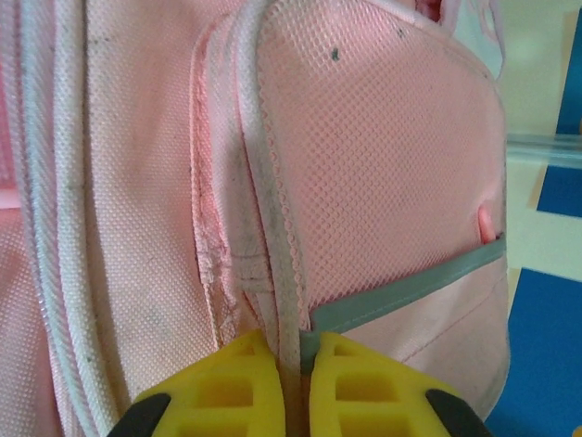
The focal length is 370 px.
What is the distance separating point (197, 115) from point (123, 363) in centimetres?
6.3

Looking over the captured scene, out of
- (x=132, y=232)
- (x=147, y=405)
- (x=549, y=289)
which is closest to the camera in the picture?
(x=147, y=405)

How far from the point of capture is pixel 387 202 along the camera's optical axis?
4.57 inches

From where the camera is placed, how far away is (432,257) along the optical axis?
5.65 inches

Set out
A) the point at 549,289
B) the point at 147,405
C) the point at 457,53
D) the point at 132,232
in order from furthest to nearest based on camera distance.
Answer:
the point at 549,289 > the point at 457,53 > the point at 132,232 > the point at 147,405

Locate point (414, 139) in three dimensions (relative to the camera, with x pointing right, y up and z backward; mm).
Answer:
(43, 27, -127)

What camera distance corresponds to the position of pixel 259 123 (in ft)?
0.249

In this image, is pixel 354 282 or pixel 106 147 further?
pixel 354 282

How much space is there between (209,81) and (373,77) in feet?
0.157

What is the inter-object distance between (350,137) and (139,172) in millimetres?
55

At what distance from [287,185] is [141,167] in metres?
0.034

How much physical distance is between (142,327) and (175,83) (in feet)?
0.198

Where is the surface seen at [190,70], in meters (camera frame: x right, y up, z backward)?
(-0.025, 0.037, -0.091)

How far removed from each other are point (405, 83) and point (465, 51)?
0.062 m

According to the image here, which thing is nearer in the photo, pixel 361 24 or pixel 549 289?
pixel 361 24

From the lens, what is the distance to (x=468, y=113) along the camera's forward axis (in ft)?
0.534

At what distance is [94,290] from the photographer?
0.264ft

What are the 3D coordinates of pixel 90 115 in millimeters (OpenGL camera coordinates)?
(-42, 21, -75)

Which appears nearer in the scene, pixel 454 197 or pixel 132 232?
pixel 132 232

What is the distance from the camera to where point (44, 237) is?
0.075m

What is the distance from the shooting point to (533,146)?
67.6 centimetres

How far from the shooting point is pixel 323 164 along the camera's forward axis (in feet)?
0.309

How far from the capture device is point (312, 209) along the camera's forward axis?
91 mm
